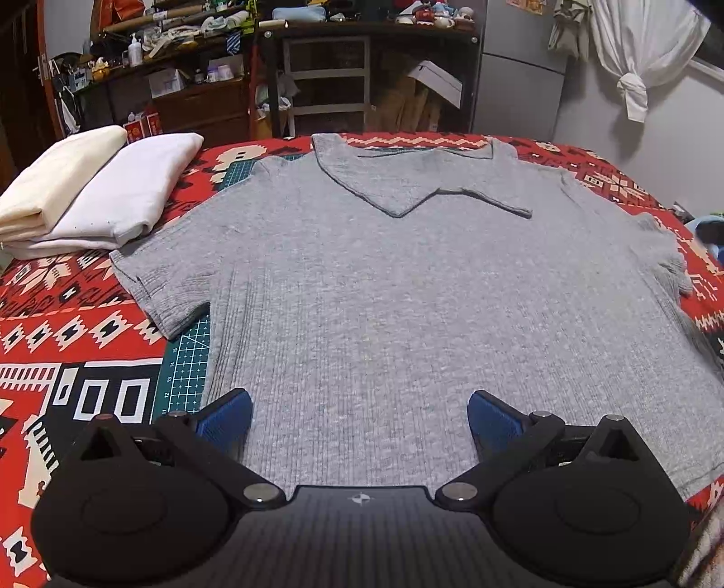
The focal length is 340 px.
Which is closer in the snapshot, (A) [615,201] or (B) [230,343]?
(B) [230,343]

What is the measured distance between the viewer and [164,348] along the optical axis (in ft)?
0.590

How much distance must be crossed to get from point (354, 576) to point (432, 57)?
6.040ft

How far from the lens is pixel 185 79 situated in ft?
4.059

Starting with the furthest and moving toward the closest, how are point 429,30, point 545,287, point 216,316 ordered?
point 429,30 > point 545,287 > point 216,316

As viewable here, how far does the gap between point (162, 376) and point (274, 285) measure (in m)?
0.090

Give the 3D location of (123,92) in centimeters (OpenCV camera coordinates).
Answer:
(-148.6, -139.1, 134.2)

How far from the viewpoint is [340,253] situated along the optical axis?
231mm

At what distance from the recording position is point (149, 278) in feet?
0.694

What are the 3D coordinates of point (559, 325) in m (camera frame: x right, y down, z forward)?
(0.125, 0.006, 0.188)

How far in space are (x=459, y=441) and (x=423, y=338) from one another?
61mm

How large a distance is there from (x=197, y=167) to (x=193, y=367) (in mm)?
326

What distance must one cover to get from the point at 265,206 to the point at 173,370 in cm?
16.7

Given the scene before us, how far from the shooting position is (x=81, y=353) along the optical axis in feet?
0.564

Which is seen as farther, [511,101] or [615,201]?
[511,101]

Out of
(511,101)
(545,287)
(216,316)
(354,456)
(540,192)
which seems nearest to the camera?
(354,456)

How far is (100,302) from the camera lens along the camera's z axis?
205 mm

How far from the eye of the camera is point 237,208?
27.5cm

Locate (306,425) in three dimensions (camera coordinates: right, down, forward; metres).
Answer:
(-0.025, 0.050, 0.147)

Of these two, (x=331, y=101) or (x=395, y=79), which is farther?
(x=331, y=101)

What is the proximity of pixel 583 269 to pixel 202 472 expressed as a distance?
0.918 ft

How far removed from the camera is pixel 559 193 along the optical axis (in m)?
0.322

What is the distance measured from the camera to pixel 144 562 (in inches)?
1.36
